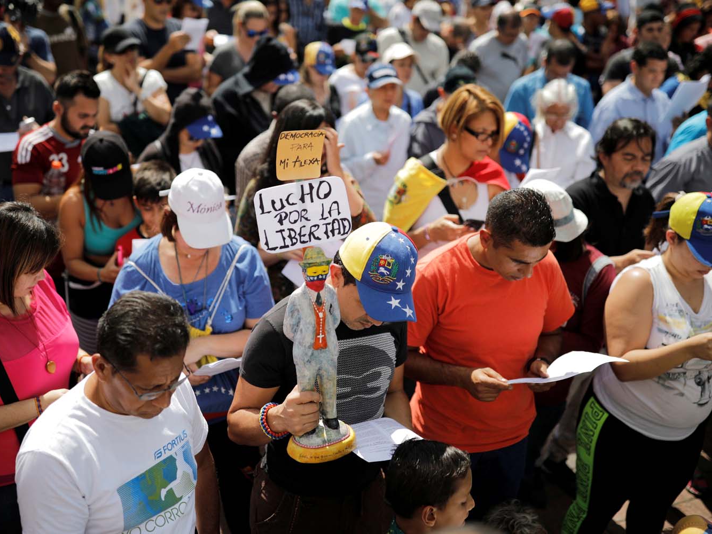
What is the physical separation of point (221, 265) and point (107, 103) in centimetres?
338

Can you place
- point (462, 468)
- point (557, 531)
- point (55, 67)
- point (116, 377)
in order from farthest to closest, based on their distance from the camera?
point (55, 67) → point (557, 531) → point (462, 468) → point (116, 377)

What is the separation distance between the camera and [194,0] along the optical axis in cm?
845

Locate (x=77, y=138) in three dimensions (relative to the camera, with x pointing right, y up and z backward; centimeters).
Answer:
(-183, 84, -451)

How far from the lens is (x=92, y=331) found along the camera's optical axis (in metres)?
4.00

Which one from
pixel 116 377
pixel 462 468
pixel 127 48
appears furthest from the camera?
pixel 127 48

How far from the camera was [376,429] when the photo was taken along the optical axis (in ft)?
8.16

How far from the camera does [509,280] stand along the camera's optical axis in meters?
2.89

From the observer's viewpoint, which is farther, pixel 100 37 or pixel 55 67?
pixel 100 37

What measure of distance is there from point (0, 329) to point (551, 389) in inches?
104

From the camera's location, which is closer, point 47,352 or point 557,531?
point 47,352

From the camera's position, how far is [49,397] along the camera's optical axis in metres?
2.43

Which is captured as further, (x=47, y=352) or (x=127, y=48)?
(x=127, y=48)

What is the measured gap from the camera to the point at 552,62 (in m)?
6.93

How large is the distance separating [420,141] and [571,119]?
149 cm

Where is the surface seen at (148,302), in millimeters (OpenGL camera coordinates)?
(-592, -101, -1968)

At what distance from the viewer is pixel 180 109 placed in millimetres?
4589

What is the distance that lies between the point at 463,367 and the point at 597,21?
9373 millimetres

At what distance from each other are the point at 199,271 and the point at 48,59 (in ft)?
16.9

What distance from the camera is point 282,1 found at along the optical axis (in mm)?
10154

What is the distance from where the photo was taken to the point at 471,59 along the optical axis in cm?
763

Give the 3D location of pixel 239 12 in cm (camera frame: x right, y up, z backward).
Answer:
(-111, 242, -656)

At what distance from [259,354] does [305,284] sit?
38 cm
